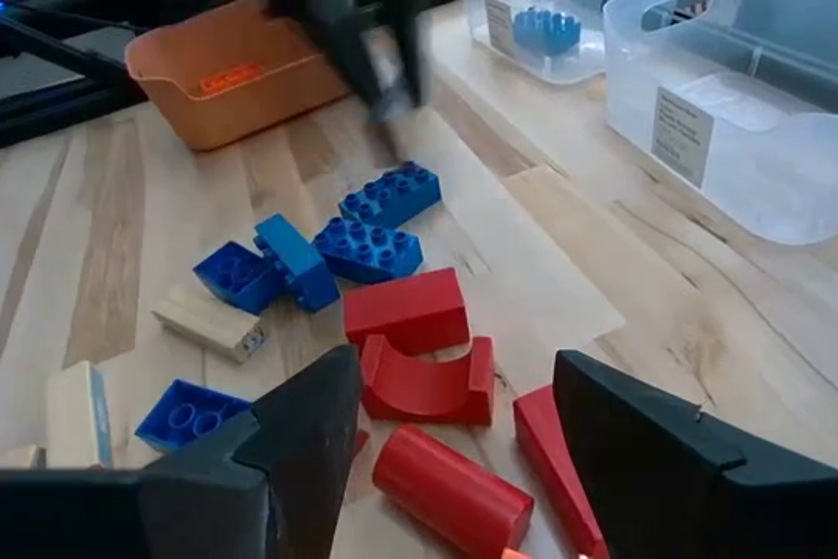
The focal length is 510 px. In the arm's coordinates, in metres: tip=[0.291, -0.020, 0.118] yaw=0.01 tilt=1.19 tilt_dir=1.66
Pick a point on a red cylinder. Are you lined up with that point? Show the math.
Red cylinder: at (455, 496)
Where the gripper would land if lowered vertically: (505, 542)
Gap right in the picture ≈ -0.016 m
Gap up in the picture ≈ 0.017 m
Picture right, in the arm's axes = (cos(yaw), sin(yaw)) = (cos(0.01), sin(0.01)) = (1.000, 0.010)
Picture up, in the arm's axes = (-sin(yaw), cos(yaw)) = (-0.010, 1.000)
Move = gap right × picture right + gap up × picture up = -0.016 × (1.000, 0.010) + 0.017 × (-0.010, 1.000) = (-0.016, 0.017) m
New position = tip + move = (0.291, -0.020) + (-0.016, 0.017) = (0.275, -0.003) m
Distance to move = √((-0.016)² + 0.017²) = 0.023 m
Lined up (within 0.02 m)? 0.023 ≥ 0.02, so no
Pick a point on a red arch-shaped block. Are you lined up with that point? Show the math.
Red arch-shaped block: at (416, 390)
Where the gripper would land if lowered vertically: (505, 542)
Gap right in the picture ≈ -0.033 m
Gap up in the picture ≈ 0.075 m
Picture right, in the arm's axes = (cos(yaw), sin(yaw)) = (cos(0.01), sin(0.01)) = (1.000, 0.010)
Picture up, in the arm's axes = (-sin(yaw), cos(yaw)) = (-0.010, 1.000)
Move = gap right × picture right + gap up × picture up = -0.033 × (1.000, 0.010) + 0.075 × (-0.010, 1.000) = (-0.034, 0.075) m
New position = tip + move = (0.291, -0.020) + (-0.034, 0.075) = (0.257, 0.055) m
Distance to move = √((-0.034)² + 0.075²) = 0.082 m
Lined up (within 0.02 m)? 0.082 ≥ 0.02, so no
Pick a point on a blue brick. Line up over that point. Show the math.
Blue brick: at (393, 199)
Where the gripper would land if lowered vertically: (505, 542)
Gap right in the picture ≈ -0.047 m
Gap up in the picture ≈ 0.218 m
Picture right, in the arm's axes = (cos(yaw), sin(yaw)) = (cos(0.01), sin(0.01)) = (1.000, 0.010)
Picture up, in the arm's axes = (-sin(yaw), cos(yaw)) = (-0.010, 1.000)
Move = gap right × picture right + gap up × picture up = -0.047 × (1.000, 0.010) + 0.218 × (-0.010, 1.000) = (-0.049, 0.218) m
New position = tip + move = (0.291, -0.020) + (-0.049, 0.218) = (0.242, 0.198) m
Distance to move = √((-0.049)² + 0.218²) = 0.223 m
Lined up already (within 0.02 m)? 0.223 ≥ 0.02, so no
